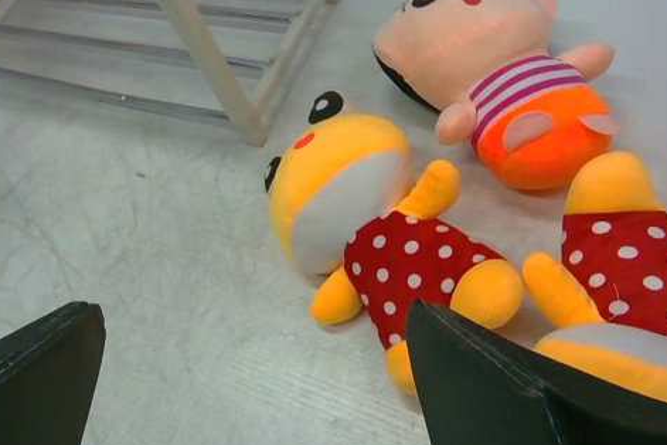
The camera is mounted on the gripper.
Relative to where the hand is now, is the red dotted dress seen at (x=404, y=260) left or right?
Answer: right
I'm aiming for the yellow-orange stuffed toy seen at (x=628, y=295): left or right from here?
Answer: Right!
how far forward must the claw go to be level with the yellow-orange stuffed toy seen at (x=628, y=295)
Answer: About 2.9 inches along the axis.
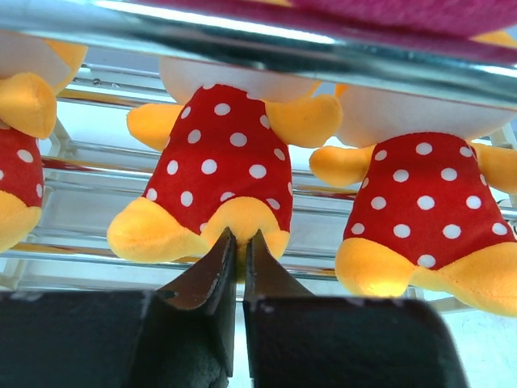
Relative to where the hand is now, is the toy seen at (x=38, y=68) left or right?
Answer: left
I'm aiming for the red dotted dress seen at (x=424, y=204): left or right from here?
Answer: Right!
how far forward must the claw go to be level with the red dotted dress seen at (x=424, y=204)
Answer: About 1.0 inches along the axis.
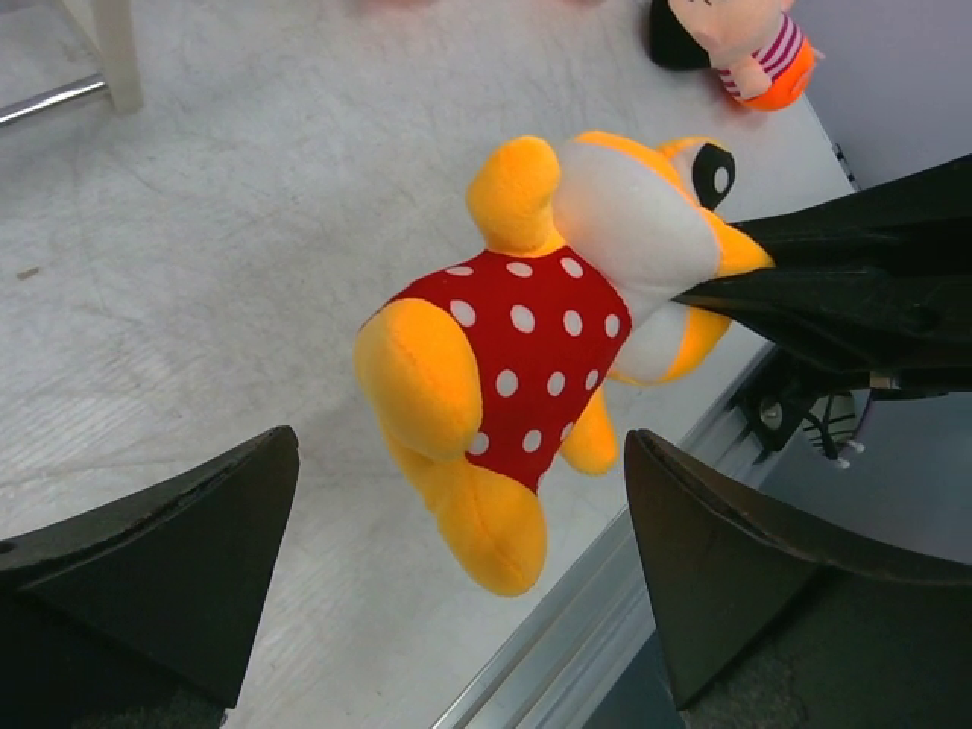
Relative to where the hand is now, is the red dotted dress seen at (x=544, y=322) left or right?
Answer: right
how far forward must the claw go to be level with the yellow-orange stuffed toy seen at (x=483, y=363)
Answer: About 1.0 inches along the axis.
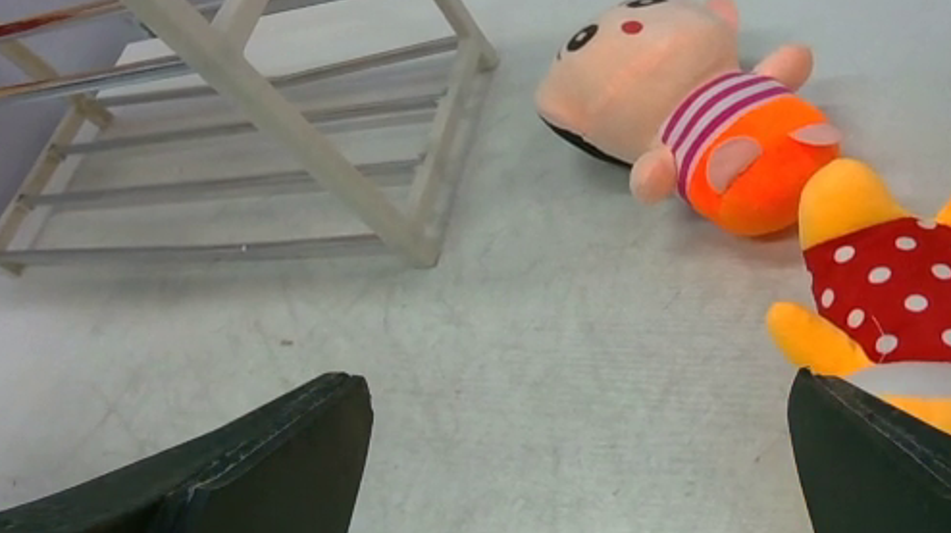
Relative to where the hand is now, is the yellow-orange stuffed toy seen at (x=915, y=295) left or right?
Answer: right
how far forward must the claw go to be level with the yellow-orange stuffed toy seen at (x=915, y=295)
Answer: About 4.3 inches along the axis.
